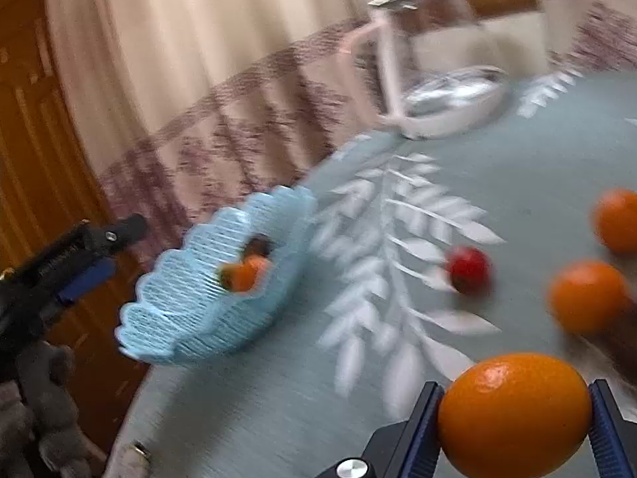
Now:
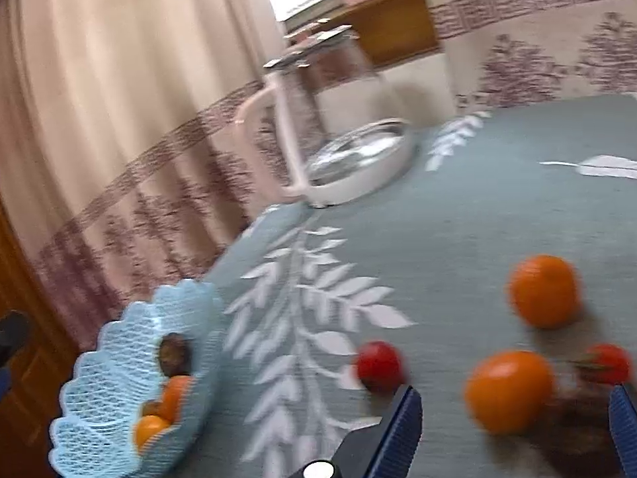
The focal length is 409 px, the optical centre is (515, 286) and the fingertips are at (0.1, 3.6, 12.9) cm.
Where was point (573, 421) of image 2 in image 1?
out of view
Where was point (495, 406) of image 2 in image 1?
[572, 305]
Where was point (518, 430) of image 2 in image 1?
[591, 328]
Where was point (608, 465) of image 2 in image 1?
out of view
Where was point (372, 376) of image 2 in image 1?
[460, 277]
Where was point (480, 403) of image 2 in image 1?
[559, 301]
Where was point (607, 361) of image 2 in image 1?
out of view
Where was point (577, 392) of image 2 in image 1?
out of view
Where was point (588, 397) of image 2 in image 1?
out of view
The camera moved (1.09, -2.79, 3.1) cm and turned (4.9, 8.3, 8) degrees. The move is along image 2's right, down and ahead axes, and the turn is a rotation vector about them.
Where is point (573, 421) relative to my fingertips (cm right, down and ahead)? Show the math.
Same point in image 1: out of view, so can't triangulate
Estimated depth ≈ 15.5 cm
Right of the camera ≈ 2.3 cm
Down from the camera ≈ 5.3 cm
From the fingertips = (right, down, depth) − fingertips = (2.3, 5.3, 15.5) − (0.1, 3.6, 12.9) = (2.2, 1.7, 2.6) cm
Between the fingers? no
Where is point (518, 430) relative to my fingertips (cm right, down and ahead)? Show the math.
Same point in image 1: (591, 328)
Lens distortion: small
Corrected for the turn = (591, 328) rotated by (-4.9, -8.3, -8) degrees = (539, 356)
Disparity in y = 356 − 430 = -74 px
Pixels from centre = 356 − 286 = 70 px
Depth = (focal length × move down − pixels from centre × move ahead) / disparity = (409 × (-2.79) − 70 × 3.1) / (-74) = (-1141.11 − 217) / (-74) = -1358.11 / (-74) = 18.4 cm
Right of the camera ≈ 0.2 cm
Down from the camera ≈ 6.8 cm
From the fingertips = (right, down, depth) − fingertips = (0.2, 6.8, 18.4) − (0.1, 3.6, 12.9) = (0.1, 3.2, 5.5) cm
Between the fingers? no
